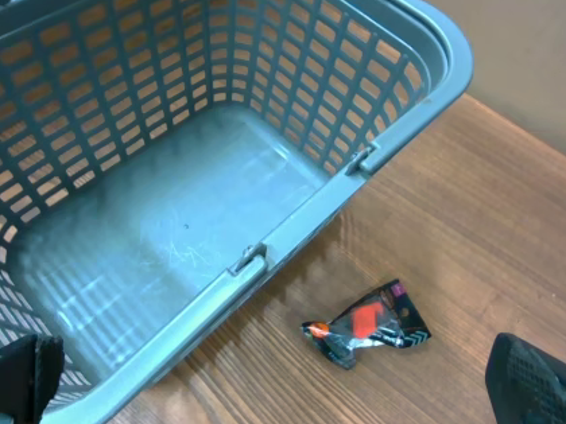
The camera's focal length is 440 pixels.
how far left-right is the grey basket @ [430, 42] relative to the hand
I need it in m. right: 0.131
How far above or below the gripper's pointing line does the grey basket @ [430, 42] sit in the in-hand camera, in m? up: 0.035
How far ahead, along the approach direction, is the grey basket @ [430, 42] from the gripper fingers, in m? 0.308
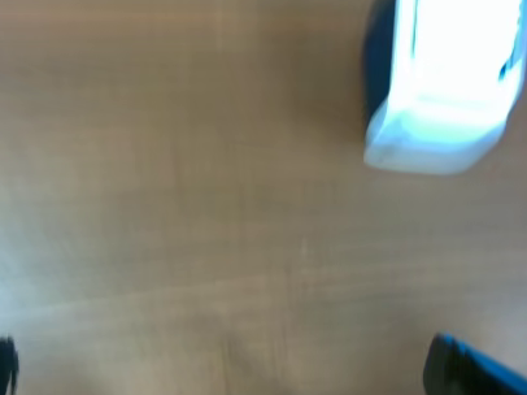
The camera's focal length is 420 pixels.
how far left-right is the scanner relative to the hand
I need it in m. right: 0.149
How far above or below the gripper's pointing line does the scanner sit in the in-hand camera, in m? up: 0.032
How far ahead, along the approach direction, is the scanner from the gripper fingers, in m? 0.213
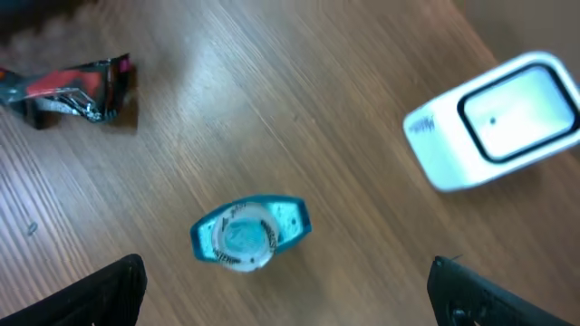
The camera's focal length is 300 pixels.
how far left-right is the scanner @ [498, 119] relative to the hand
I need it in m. right: 0.191
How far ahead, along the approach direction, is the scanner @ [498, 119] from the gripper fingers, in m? 0.186
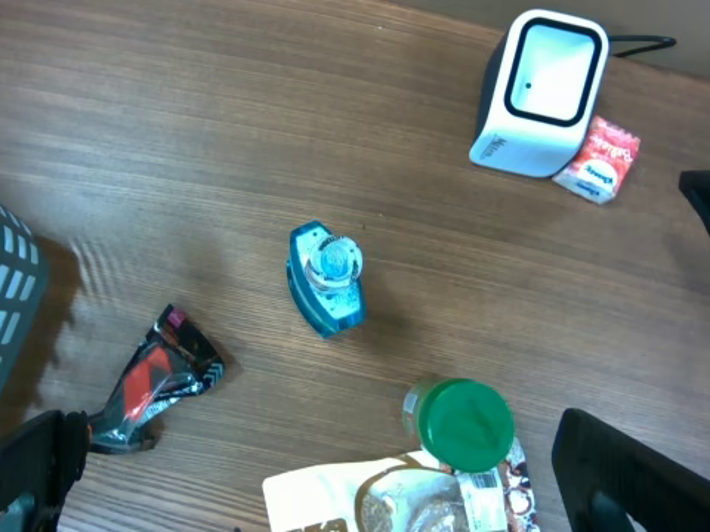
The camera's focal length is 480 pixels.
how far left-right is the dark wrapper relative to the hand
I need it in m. left: 0.135
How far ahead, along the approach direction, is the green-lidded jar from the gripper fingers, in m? 0.193
